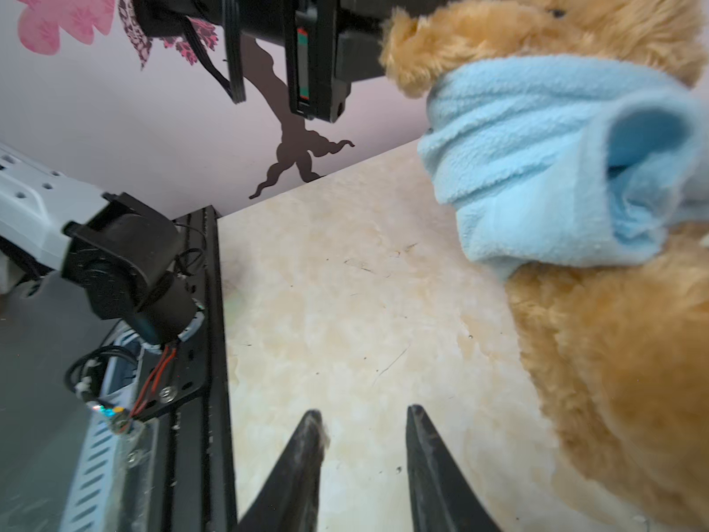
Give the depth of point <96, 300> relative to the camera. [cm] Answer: 27.7
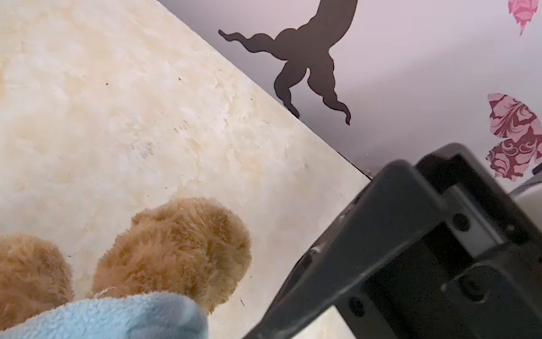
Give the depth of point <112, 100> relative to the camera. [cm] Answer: 45.0
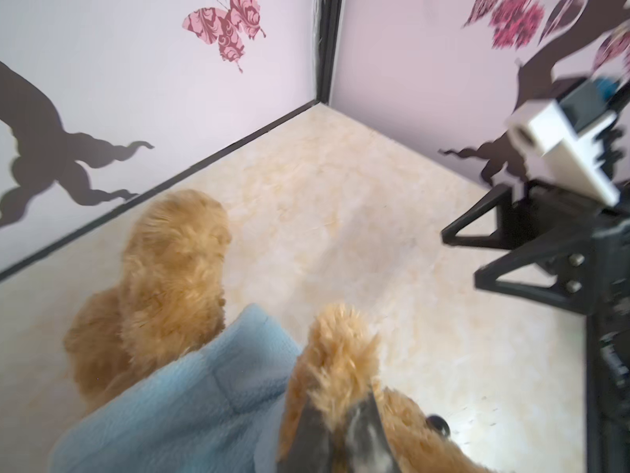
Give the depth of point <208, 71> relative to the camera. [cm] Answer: 50.7
